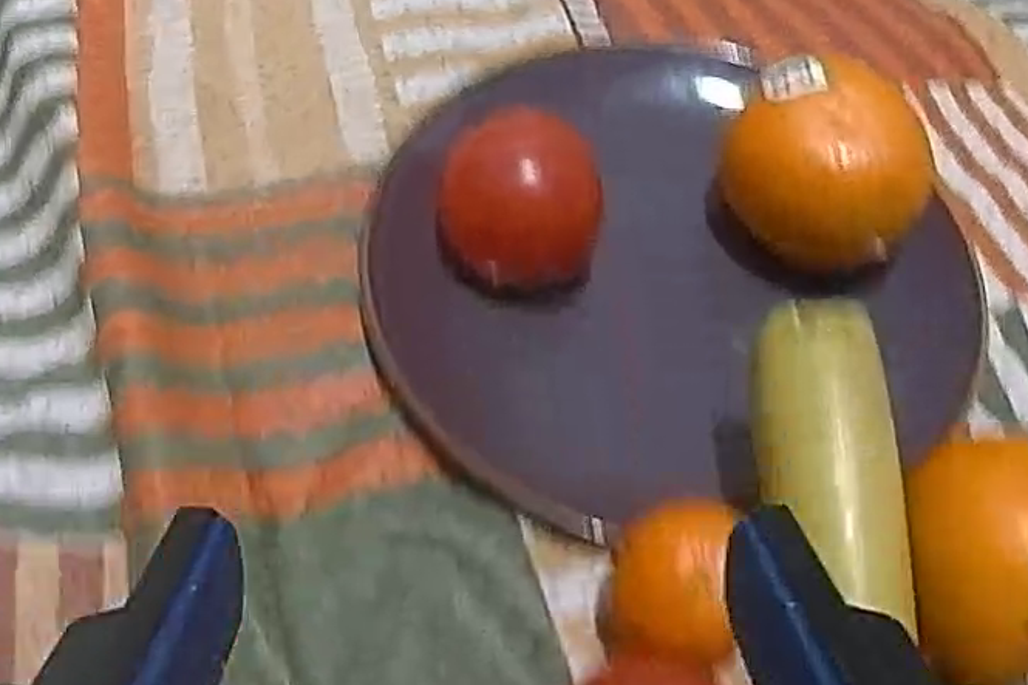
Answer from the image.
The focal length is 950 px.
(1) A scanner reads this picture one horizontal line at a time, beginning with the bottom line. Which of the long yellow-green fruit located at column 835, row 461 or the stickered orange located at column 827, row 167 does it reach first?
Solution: The long yellow-green fruit.
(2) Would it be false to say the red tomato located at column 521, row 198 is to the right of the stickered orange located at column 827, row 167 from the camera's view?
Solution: Yes.
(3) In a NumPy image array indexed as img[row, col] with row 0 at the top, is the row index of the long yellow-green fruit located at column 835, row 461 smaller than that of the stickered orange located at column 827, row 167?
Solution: No.
